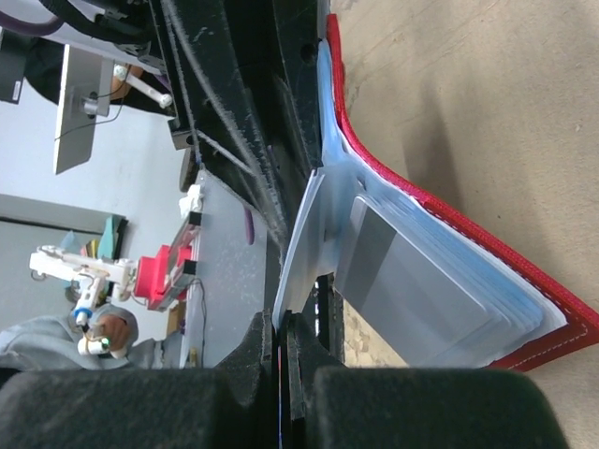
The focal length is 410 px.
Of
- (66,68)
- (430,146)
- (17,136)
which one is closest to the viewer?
(430,146)

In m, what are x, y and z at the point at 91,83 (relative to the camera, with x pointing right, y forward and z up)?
(-0.630, 1.207, 0.426)

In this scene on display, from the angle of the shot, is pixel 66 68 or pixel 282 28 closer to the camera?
pixel 282 28

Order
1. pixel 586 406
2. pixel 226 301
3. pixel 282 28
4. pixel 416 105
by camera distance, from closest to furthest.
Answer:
pixel 586 406 → pixel 282 28 → pixel 416 105 → pixel 226 301

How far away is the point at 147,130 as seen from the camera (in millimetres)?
3065

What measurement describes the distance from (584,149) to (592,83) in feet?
0.086

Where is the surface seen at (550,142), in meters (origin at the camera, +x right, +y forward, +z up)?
(0.106, 0.173, 0.034)

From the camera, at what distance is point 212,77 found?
0.166 m

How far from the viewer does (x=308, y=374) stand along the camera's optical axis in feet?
0.262

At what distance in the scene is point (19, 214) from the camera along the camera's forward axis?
105.08 inches

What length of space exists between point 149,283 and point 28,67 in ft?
2.428

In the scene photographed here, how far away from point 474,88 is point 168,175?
3.010m

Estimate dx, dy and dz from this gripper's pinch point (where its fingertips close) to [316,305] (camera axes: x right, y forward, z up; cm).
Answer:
(2.1, 19.0, -3.9)

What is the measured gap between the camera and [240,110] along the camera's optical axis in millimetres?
170

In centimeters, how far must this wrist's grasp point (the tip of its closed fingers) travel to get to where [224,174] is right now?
8.9

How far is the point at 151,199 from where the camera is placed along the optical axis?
291.9 cm

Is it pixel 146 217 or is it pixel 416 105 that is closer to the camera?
pixel 416 105

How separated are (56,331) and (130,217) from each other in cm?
198.1

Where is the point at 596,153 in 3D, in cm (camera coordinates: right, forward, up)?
(11.2, 15.5, 2.7)

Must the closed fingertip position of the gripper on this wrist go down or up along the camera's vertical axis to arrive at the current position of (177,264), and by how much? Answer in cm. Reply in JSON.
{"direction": "down", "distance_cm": 6.4}

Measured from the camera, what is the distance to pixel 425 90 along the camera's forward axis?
0.849 ft

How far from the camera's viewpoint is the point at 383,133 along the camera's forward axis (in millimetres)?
295

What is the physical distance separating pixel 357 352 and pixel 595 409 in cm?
15.1

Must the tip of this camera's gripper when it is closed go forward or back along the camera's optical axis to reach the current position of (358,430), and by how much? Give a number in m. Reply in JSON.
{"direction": "back", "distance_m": 0.117}

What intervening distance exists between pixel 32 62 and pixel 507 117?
137.6 cm

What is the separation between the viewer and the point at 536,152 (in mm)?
178
